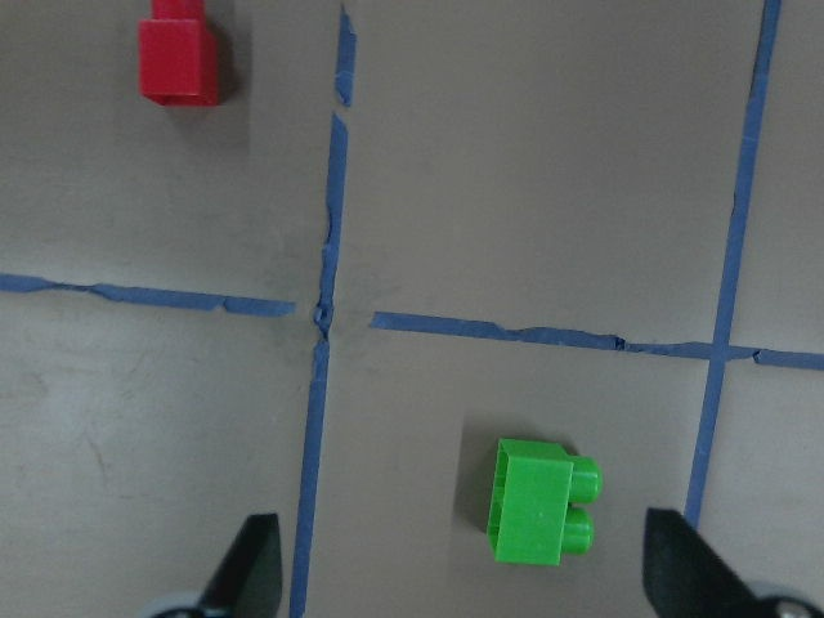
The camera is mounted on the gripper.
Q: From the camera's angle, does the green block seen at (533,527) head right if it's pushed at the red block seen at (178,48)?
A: No
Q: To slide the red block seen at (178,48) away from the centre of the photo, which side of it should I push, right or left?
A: Right
